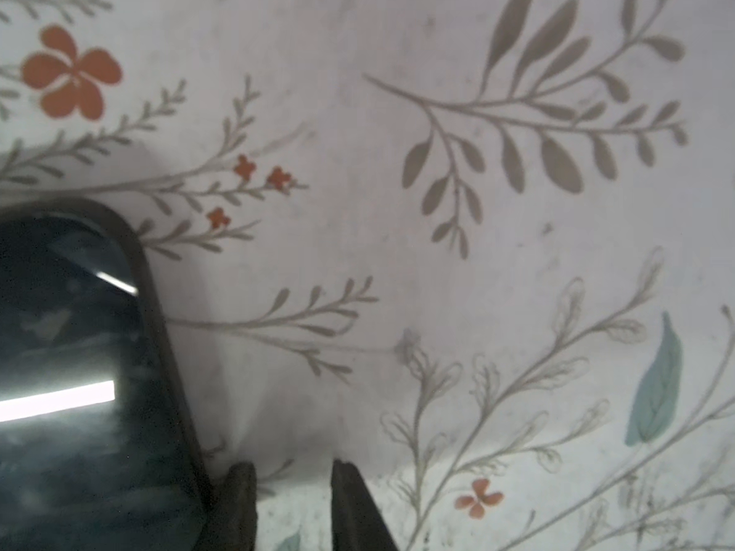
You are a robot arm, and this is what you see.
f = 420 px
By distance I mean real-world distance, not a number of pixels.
Q1. How far is it from the spot at pixel column 586, row 469 over to the spot at pixel column 201, row 67?
A1. Approx. 13.0 cm

Q2. How far is it from the spot at pixel column 727, row 516 over to the spot at pixel column 646, row 427?
A2. Approx. 4.8 cm

Q3. How far is it from the spot at pixel column 37, row 53 over to the spot at pixel column 734, row 428?
A3. Approx. 18.2 cm

Q4. Say the depth of the spot at pixel column 586, row 469.
A4. Approx. 12.3 cm

Q5. How far from the camera would you say the spot at pixel column 727, row 516 is?
A5. Approx. 14.5 cm

Q6. Find the distance between the spot at pixel column 734, row 428 and the camera.
A6. Approx. 13.2 cm

Q7. What distance is the spot at pixel column 639, row 516 from the camera at?
A7. Approx. 13.5 cm

Q8. How far does the spot at pixel column 646, row 427 lie from the point of view of this shot?
A8. Approx. 12.4 cm

